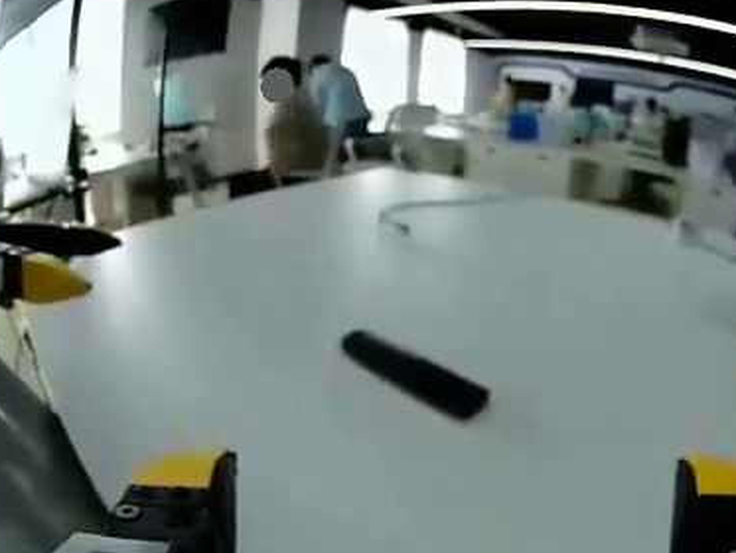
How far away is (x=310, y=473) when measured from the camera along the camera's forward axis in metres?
0.259

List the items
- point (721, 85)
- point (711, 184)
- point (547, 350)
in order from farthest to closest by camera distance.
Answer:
point (721, 85), point (711, 184), point (547, 350)

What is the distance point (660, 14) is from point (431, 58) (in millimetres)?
2989

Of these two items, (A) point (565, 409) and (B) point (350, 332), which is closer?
(A) point (565, 409)

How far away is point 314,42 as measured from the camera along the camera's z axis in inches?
140.69

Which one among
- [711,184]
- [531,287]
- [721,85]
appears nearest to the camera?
[531,287]

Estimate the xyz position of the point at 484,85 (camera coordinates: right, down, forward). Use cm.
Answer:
(153.0, -264.3, 517.6)

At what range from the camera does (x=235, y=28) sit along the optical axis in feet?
12.321

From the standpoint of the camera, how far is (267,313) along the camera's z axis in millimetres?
461

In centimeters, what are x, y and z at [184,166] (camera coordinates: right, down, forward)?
(-105.6, -58.9, 214.2)

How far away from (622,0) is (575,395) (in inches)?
190.43

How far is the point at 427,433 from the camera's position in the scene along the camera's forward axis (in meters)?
0.291

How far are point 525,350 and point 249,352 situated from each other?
26.9cm

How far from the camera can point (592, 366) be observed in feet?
1.157

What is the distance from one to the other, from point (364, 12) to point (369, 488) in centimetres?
535.7

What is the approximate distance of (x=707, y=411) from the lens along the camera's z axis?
0.265 m

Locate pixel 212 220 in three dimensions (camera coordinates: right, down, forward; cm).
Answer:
(-32.3, -10.9, 81.0)

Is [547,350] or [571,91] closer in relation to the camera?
[547,350]

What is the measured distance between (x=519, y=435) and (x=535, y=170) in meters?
2.523

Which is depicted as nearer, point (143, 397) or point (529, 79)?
point (143, 397)

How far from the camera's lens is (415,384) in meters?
0.332

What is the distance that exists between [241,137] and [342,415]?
445.9 cm

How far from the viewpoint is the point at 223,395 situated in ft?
1.082
